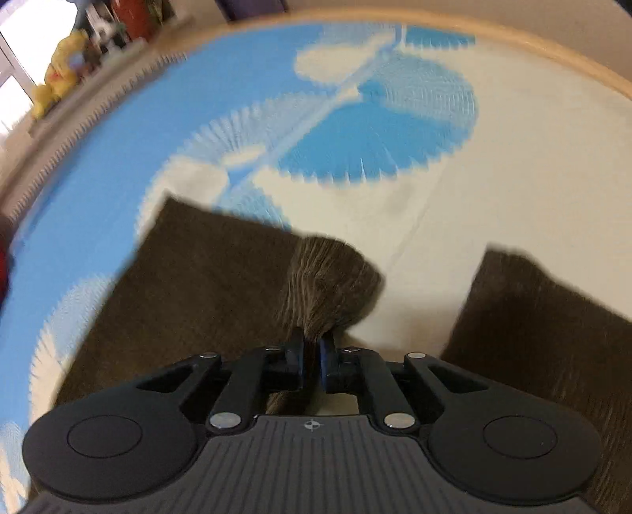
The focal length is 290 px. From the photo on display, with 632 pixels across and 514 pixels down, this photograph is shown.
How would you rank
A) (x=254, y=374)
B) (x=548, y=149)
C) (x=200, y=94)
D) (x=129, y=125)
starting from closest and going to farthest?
(x=254, y=374) → (x=548, y=149) → (x=200, y=94) → (x=129, y=125)

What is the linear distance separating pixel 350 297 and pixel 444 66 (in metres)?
0.326

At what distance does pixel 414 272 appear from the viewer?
0.589ft

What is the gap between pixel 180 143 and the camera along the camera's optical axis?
35.7 cm

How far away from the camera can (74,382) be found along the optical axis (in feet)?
0.594

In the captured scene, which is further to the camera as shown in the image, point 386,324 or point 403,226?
point 403,226

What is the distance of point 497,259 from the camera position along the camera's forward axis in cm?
16.3

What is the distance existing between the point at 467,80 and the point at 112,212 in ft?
1.571

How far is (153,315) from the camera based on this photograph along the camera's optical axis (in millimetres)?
191

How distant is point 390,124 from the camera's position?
0.251 meters

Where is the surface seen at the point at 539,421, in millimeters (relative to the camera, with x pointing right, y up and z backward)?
(52, -36, -47)

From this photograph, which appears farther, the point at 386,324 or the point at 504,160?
the point at 504,160

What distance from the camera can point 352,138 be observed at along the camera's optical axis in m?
0.255

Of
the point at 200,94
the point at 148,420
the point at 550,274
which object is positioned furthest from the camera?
the point at 200,94

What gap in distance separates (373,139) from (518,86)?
0.677ft

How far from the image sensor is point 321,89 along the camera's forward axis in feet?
1.037

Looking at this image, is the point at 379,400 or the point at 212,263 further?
the point at 212,263

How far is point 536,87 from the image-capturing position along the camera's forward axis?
0.228 meters

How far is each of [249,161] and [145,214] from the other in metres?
0.139

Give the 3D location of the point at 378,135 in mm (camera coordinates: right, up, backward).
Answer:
(57, 119, -248)

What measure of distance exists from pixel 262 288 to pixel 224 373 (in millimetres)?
97

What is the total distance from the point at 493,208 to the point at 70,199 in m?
0.684

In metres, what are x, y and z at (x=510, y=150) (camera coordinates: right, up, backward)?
(0.167, 0.100, -0.201)
